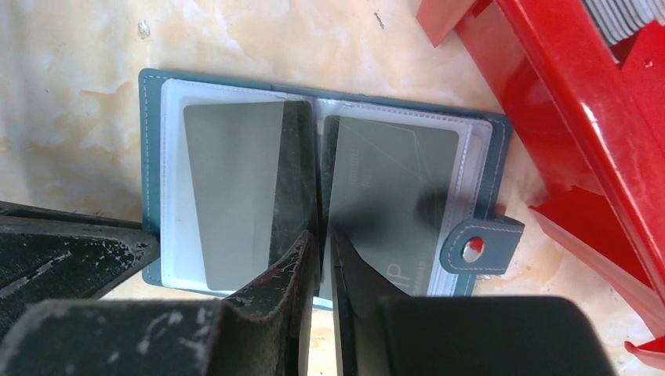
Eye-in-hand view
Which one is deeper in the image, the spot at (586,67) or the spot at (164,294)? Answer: The spot at (164,294), it's more distant.
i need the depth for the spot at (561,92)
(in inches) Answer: About 2.8in from the camera.
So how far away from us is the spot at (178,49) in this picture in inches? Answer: Close to 6.0in.
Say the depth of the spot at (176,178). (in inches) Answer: About 6.0in from the camera.
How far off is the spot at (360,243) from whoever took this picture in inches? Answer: Roughly 5.7in.
